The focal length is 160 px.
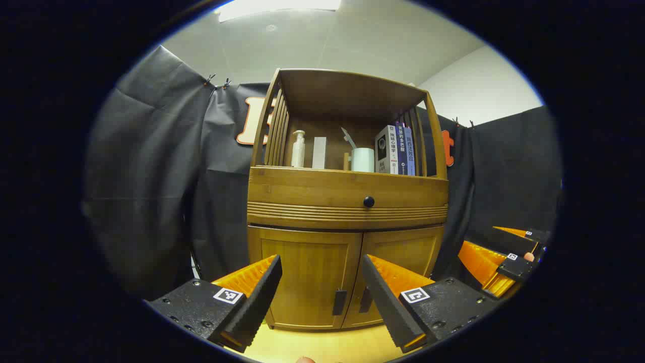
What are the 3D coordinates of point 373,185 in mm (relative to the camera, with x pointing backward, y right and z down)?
(-356, 118, 7)

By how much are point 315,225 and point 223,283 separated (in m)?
0.28

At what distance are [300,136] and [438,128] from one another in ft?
1.75

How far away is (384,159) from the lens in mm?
622

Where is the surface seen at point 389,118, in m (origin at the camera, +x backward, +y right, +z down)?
(-0.734, 0.353, -0.384)

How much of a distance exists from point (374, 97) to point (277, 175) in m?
0.56

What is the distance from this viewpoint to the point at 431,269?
0.37 meters

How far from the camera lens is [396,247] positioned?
0.36 metres

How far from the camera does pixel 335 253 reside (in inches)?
13.70

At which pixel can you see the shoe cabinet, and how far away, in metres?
(347, 201), 0.351 metres

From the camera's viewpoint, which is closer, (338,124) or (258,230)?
(258,230)

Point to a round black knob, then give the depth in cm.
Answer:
(369, 201), 34.3 cm

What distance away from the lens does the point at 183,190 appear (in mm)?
505

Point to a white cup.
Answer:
(363,159)

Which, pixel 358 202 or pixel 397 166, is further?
pixel 397 166

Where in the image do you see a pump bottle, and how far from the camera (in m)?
[298, 148], 0.616 m

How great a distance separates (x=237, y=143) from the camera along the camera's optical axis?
2.614ft

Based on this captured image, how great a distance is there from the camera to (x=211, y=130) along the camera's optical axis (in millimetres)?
693

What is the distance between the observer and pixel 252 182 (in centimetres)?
34.4

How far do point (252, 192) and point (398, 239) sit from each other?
1.254 ft
